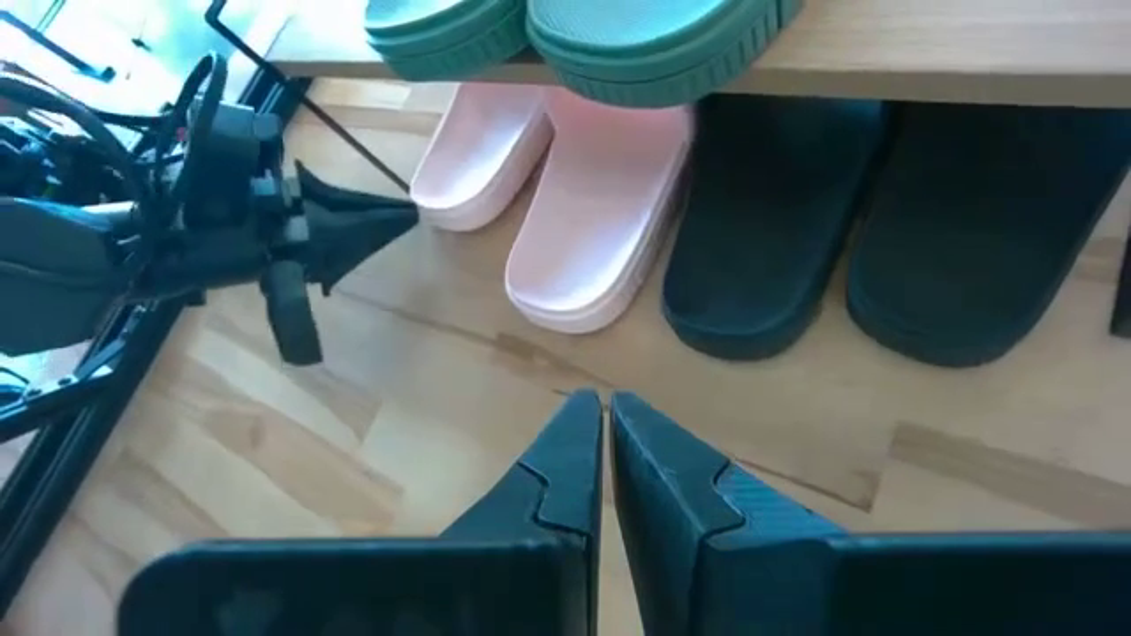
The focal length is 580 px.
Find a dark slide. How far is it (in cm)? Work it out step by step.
Pixel: (783, 156)
Edge pixels: (688, 207), (841, 238)
Size in the image = sqrt((841 - 688)^2 + (238 - 207)^2) = 156 px
Physical size: about 7.6 cm
Depth = focal length * physical size / size in the image = 580 * 7.6 / 156 = 28.3 cm
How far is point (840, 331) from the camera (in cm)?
27.7
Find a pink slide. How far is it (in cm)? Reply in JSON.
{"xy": [591, 235], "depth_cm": 32.9}
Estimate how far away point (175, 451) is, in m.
0.46
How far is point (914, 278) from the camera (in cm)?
24.7
